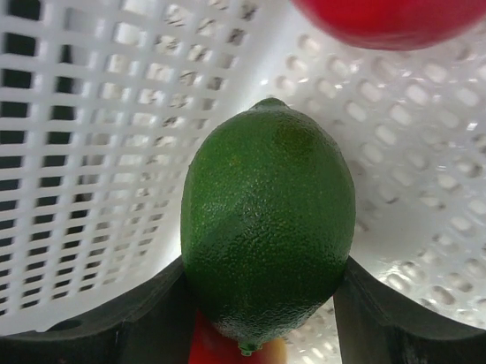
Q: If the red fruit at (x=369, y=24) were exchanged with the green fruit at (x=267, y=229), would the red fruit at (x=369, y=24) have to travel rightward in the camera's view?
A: no
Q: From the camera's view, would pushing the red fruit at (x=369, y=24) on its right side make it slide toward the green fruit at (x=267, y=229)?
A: yes
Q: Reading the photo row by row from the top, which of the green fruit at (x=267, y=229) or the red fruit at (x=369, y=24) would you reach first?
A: the red fruit
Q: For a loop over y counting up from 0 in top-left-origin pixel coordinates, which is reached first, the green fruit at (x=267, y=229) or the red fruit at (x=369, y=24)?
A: the red fruit
